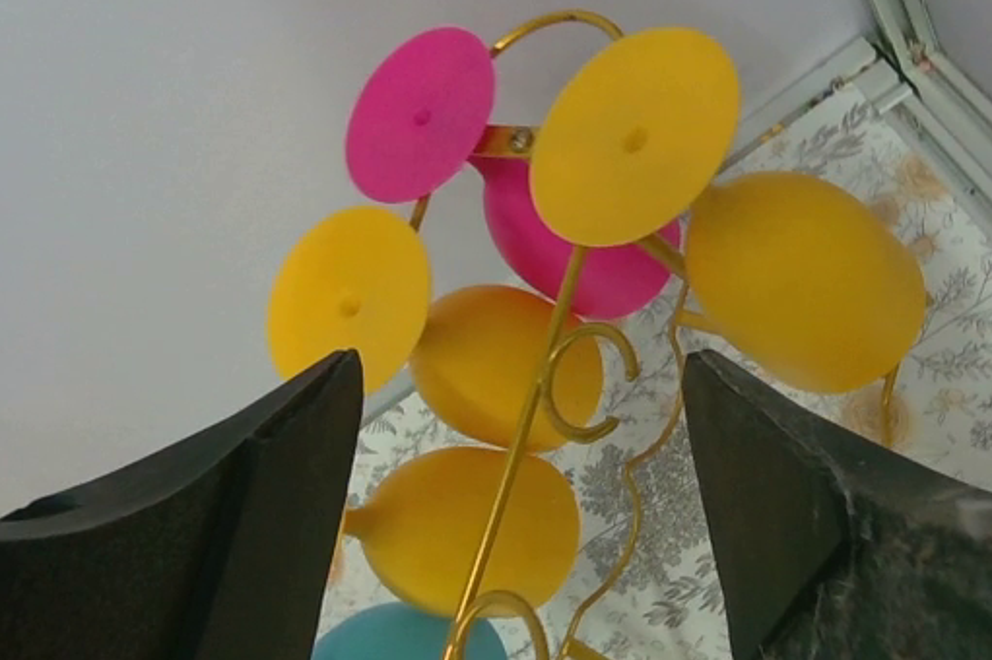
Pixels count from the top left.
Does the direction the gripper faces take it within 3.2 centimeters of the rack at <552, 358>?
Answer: no
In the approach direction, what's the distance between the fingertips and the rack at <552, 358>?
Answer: about 4.9 centimeters
